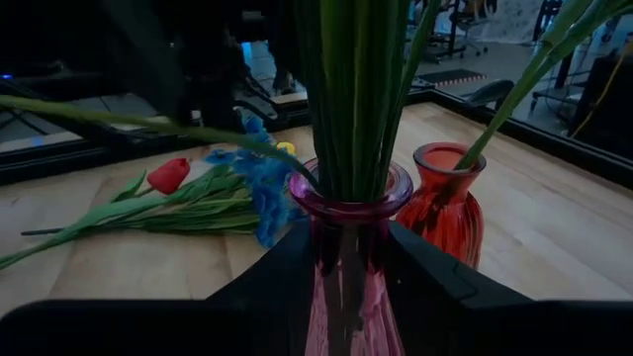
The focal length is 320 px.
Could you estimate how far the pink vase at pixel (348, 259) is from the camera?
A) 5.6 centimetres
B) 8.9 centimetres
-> B
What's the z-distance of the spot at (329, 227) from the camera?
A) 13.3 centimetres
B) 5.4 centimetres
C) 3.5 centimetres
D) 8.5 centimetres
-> D
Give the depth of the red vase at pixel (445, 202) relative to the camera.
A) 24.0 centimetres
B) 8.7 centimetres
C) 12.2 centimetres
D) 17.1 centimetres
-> D
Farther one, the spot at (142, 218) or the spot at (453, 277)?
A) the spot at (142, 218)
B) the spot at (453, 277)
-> A
